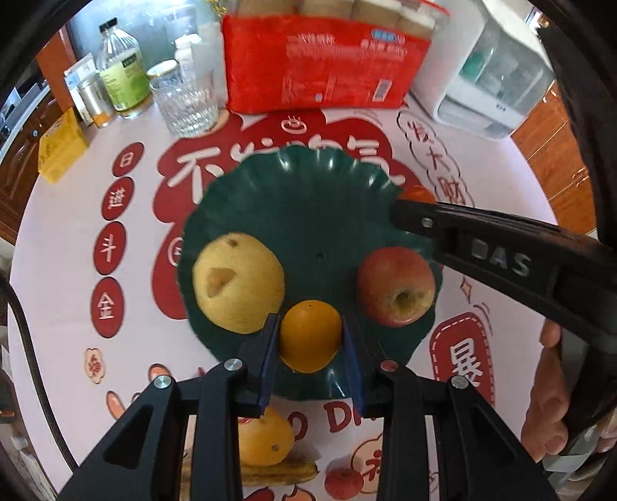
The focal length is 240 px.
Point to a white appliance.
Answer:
(498, 81)

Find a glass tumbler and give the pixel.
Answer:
(184,102)

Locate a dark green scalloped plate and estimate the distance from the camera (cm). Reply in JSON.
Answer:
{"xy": [309, 200], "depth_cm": 23.2}

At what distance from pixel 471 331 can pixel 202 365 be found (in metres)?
0.287

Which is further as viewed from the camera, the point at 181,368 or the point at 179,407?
the point at 181,368

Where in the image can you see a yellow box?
(62, 145)

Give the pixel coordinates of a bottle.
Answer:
(123, 77)

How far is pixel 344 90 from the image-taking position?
26.5 cm

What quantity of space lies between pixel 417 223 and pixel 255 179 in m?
0.162

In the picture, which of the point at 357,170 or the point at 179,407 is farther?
the point at 357,170

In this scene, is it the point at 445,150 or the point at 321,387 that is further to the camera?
the point at 445,150

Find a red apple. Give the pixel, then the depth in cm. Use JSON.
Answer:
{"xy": [397, 287], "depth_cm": 16.3}

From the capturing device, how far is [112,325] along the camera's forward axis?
0.175 m

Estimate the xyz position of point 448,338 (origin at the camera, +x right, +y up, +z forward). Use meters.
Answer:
(0.153, -0.084, 0.214)

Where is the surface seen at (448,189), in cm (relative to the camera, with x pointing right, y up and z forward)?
(20.0, 10.2, 28.1)

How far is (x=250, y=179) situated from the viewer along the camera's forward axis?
0.219m

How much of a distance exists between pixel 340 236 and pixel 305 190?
0.060 meters

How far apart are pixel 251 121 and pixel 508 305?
17.19 inches

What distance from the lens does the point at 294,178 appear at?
0.232m

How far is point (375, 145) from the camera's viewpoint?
0.941 ft

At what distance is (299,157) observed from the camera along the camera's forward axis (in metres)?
0.231

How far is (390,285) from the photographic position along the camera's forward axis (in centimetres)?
16.4

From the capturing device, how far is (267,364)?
0.081 meters
